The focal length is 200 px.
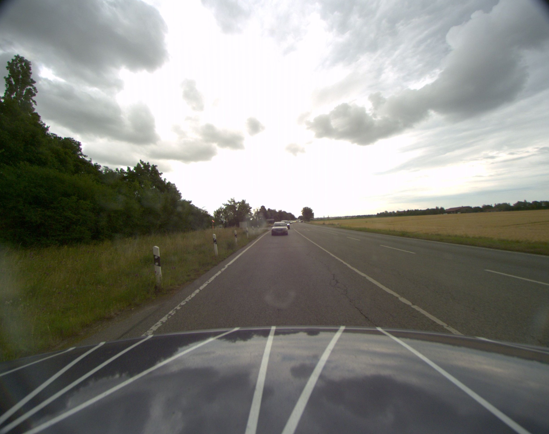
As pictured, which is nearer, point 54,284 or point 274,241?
point 54,284

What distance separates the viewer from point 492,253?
28.9ft

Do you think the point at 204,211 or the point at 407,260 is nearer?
the point at 407,260

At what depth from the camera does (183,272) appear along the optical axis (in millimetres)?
7110

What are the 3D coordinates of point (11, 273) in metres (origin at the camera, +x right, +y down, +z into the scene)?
(-8.80, 1.88, 6.77)

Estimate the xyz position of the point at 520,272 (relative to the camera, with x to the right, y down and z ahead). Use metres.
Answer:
(7.14, 1.61, 5.89)

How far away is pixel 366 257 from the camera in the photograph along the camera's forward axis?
8.68 m

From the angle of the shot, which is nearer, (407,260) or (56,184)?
(407,260)

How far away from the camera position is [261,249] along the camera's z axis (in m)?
12.0

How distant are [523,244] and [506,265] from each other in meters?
4.73

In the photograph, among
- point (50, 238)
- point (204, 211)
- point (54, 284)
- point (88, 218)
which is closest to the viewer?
point (54, 284)

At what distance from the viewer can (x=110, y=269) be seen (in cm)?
750

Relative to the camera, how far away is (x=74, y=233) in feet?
42.3

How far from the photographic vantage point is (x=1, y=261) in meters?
8.79

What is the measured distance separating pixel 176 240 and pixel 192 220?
1401 centimetres

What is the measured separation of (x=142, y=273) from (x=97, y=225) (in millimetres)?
10033

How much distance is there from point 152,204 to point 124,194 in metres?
5.53

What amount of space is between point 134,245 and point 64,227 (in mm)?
4928

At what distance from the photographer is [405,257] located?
8.47 m

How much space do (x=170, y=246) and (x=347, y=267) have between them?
10.7 m

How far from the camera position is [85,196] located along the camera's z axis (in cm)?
1402

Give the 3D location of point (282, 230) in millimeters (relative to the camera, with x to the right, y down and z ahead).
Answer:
(891, 1426, 21759)

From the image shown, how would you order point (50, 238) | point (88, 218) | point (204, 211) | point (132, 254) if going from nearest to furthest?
point (132, 254)
point (50, 238)
point (88, 218)
point (204, 211)
